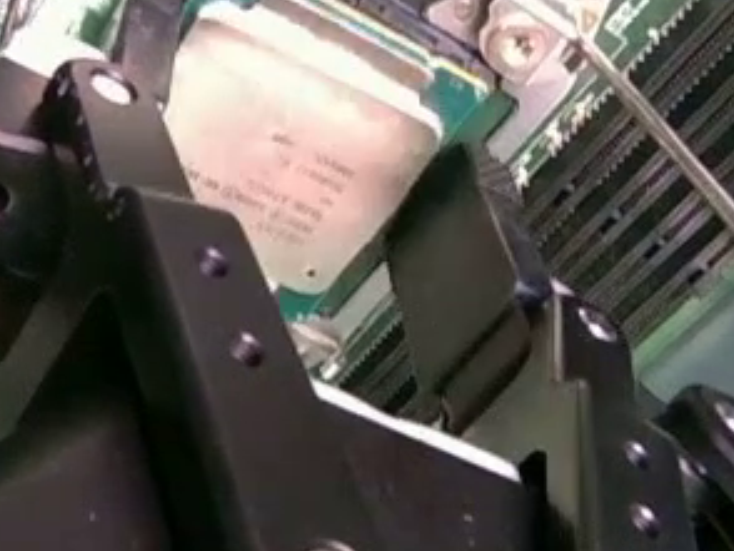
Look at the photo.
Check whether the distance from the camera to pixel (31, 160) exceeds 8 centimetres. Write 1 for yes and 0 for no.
1
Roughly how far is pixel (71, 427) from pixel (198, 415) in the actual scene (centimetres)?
1.0 centimetres.
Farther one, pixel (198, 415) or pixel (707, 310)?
Pixel (707, 310).
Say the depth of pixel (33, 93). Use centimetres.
11.4 centimetres.
